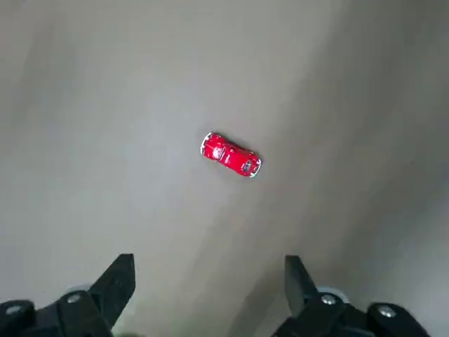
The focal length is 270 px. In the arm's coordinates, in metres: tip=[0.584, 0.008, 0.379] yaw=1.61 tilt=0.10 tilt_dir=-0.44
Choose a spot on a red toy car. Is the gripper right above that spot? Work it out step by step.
Red toy car: at (242, 161)
Spot straight below the gripper: (232, 159)
Offset right in the picture ≈ 0.018 m
Offset up in the picture ≈ -0.003 m
Picture right, in the arm's axes = (cos(yaw), sin(yaw)) = (cos(1.61), sin(1.61)) = (-0.039, 0.999)
Picture up, in the arm's axes = (-sin(yaw), cos(yaw)) = (-0.999, -0.039)
Move = offset right × picture right + offset up × picture up = 0.018 × (-0.039, 0.999) + (-0.003) × (-0.999, -0.039) = (0.002, 0.018) m
Goal = tip + move = (0.584, 0.008) + (0.002, 0.018) = (0.586, 0.026) m
Length of the move = √(0.002² + 0.018²) = 0.018 m
Lined up (within 0.02 m)? 0.018 < 0.02, so yes
